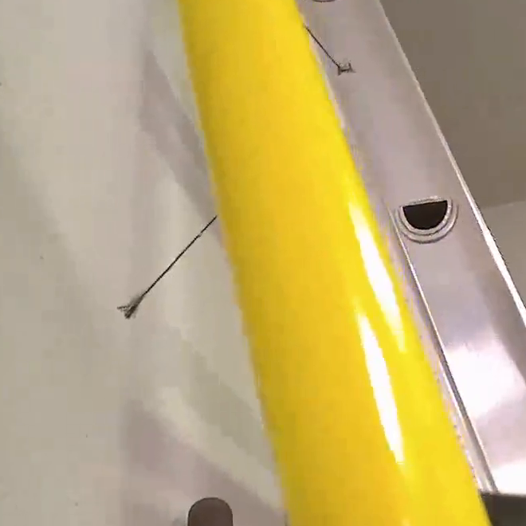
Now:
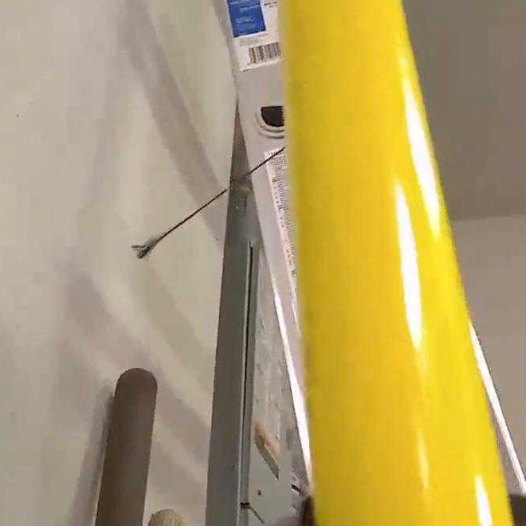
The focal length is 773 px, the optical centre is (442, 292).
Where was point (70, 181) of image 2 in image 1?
[112, 306]
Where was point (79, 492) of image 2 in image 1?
out of view
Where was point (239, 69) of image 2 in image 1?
hidden
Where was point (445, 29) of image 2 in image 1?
[464, 16]
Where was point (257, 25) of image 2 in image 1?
hidden
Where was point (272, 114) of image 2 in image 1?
hidden
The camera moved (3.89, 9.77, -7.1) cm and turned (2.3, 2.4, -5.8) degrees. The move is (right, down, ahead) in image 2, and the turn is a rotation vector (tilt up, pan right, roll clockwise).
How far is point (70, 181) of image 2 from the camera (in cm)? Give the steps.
Same point in image 1: (112, 306)
Lens distortion: too large to triangulate
Depth by eye ≈ 61.4 cm
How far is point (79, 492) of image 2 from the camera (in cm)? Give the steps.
Same point in image 1: out of view, so can't triangulate
Depth by eye ≈ 57.6 cm
